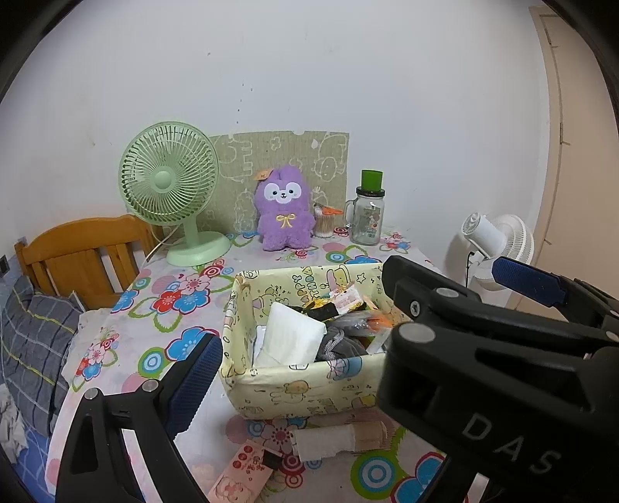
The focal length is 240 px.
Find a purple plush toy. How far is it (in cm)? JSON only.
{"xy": [286, 222], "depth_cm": 54.0}
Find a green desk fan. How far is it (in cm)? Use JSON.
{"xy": [168, 171], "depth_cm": 35.0}
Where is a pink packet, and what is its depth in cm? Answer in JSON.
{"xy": [250, 467], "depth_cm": 16.0}
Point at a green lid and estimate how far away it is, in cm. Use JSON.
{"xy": [370, 177], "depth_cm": 51.8}
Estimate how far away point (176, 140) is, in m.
0.336
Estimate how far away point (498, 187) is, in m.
0.717
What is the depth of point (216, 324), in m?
0.344
